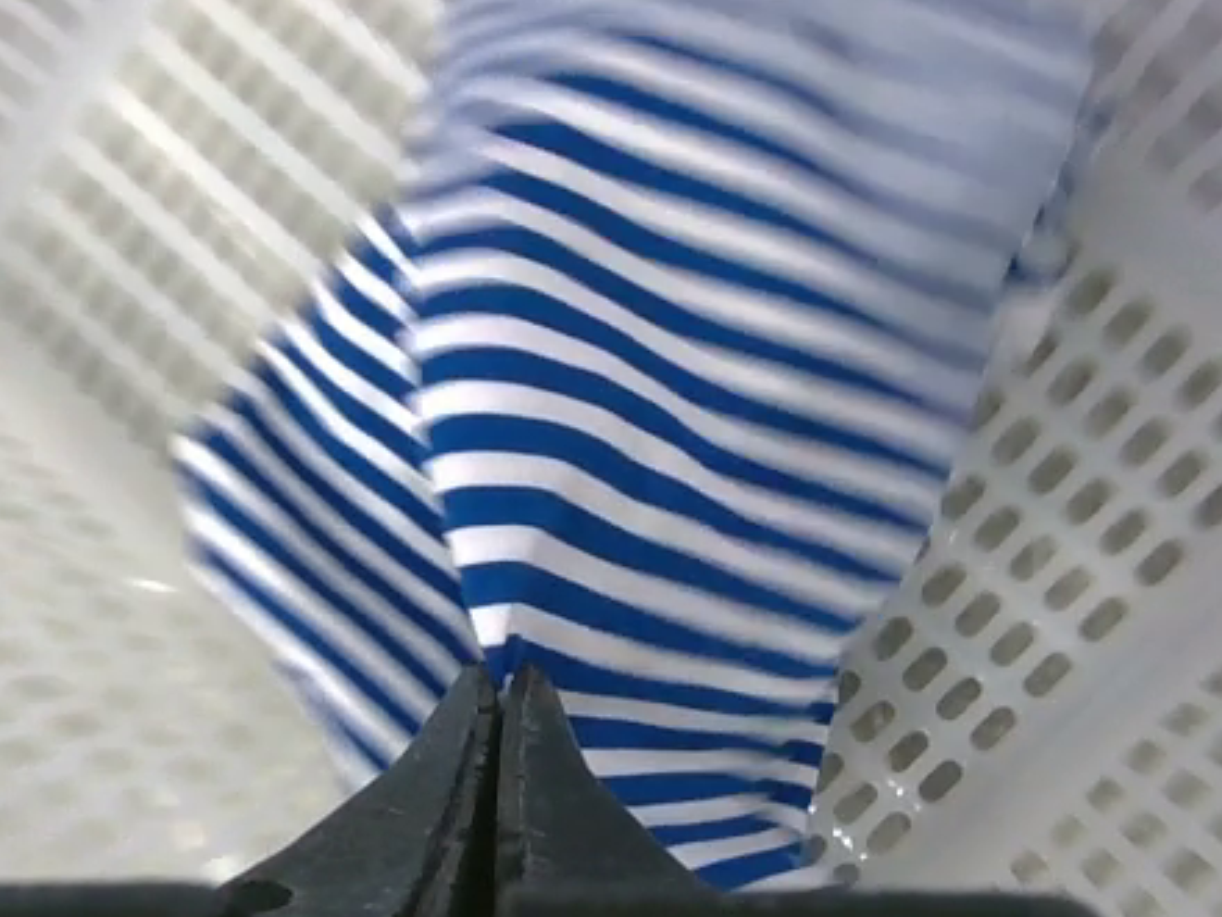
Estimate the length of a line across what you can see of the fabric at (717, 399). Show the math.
Real size: about 13.6 cm
Edges: (345, 252), (942, 488)
Apparent size = sqrt((942 - 345)^2 + (488 - 252)^2) = 642 px
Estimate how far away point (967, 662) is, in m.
0.234
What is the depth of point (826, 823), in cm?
24.3
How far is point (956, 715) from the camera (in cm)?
23.6
